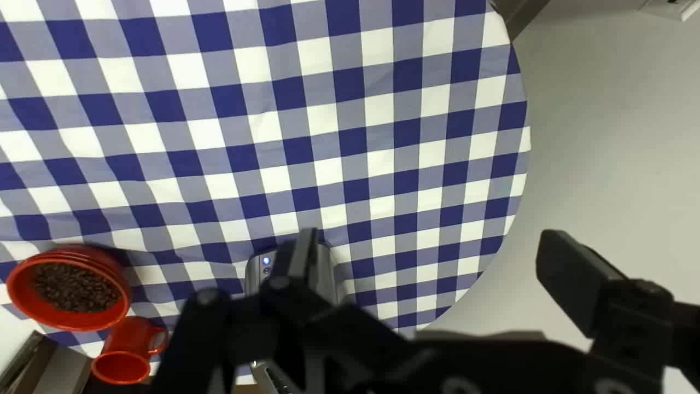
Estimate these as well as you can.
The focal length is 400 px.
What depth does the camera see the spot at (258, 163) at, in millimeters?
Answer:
582 millimeters
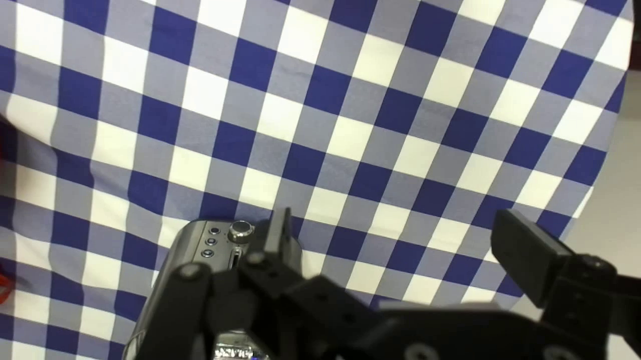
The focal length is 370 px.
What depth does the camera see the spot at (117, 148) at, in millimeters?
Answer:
394 millimeters
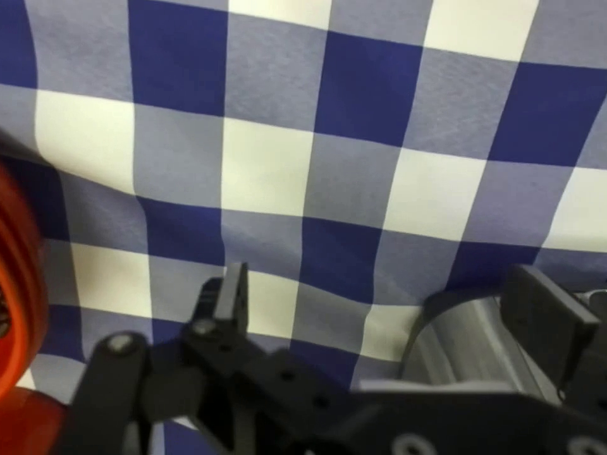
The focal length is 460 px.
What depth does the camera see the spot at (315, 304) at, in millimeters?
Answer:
252 millimeters
